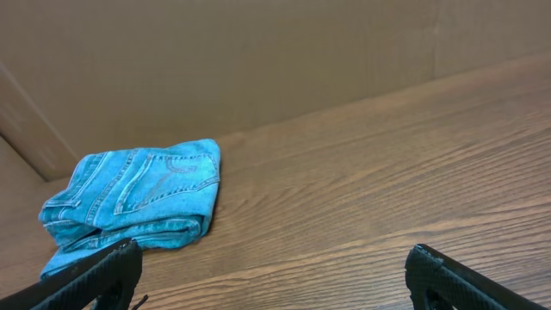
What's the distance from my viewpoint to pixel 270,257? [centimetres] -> 30.9 centimetres
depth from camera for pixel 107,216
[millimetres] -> 372 millimetres
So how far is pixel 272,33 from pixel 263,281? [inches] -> 17.0 inches
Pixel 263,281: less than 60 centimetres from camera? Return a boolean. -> true
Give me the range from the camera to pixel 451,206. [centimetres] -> 30.6 centimetres
